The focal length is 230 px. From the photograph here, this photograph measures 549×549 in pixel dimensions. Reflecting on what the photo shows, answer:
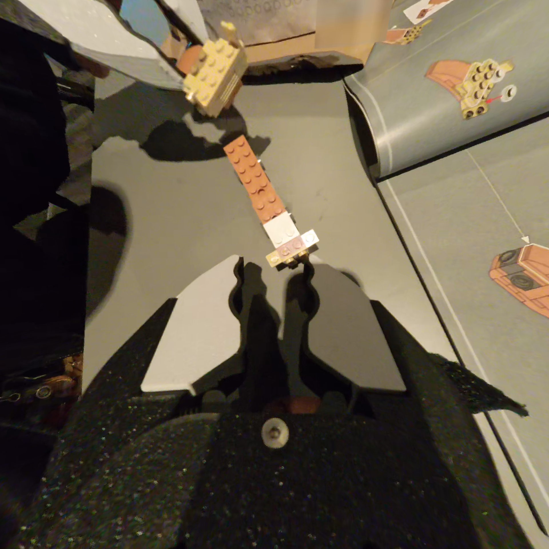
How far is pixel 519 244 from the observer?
121 mm

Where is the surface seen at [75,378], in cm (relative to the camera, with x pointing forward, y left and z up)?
(19.8, 17.1, -8.9)

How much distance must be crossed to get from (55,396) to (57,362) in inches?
1.06

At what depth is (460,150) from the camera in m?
0.140

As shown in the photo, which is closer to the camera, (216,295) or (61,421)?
(216,295)

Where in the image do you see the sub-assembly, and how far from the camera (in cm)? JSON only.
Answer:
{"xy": [214, 77], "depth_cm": 12.2}

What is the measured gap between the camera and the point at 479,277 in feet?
0.402

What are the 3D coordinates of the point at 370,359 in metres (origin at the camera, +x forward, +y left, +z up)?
(0.070, -0.029, -0.026)

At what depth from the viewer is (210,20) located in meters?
0.222

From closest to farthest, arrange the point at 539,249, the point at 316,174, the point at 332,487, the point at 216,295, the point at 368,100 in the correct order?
the point at 332,487
the point at 216,295
the point at 539,249
the point at 368,100
the point at 316,174

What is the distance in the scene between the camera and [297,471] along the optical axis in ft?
0.145

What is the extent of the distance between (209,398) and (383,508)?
4.1 cm

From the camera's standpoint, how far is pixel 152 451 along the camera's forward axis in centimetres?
4.7

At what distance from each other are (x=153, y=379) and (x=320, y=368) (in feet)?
0.155

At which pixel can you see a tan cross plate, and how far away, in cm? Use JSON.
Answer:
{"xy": [292, 246], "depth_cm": 13.1}

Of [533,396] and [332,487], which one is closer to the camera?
[332,487]

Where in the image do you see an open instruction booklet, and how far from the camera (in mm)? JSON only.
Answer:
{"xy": [445, 104], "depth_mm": 120}

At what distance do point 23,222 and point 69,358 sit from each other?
68.1 cm

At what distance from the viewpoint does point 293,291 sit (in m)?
0.156

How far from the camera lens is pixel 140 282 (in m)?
0.199

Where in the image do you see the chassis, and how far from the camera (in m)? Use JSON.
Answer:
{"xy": [255, 190], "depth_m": 0.137}
